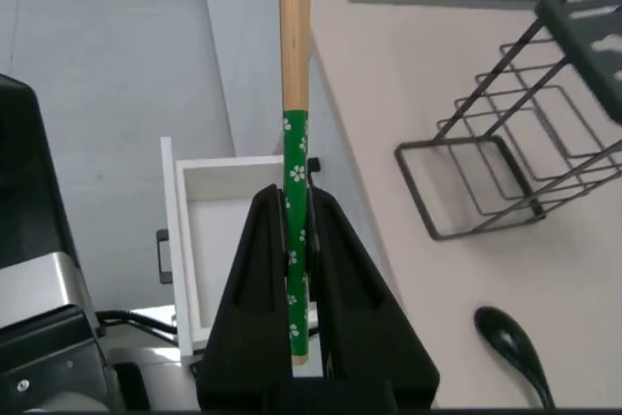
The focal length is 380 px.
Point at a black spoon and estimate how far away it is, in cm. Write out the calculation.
Location: (501, 330)
Opposite edges: (510, 363), (532, 344)
Span in the image = √((532 - 510)² + (363 - 344)²) = 29 px
Physical span ≈ 2.7 cm
Distance from the camera = focal length × physical span / span in the image = 380 × 2.7 / 29 = 35.4 cm
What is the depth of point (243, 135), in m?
1.072
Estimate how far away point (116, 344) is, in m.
0.792
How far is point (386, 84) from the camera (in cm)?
47.4
